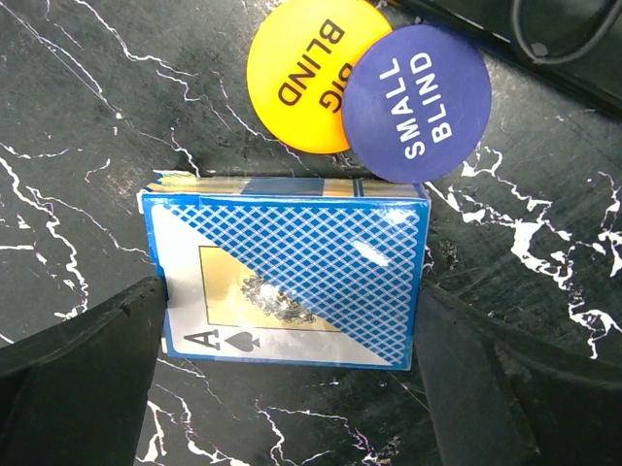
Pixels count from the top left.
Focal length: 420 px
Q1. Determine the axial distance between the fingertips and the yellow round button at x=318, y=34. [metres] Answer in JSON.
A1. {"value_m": 0.047}

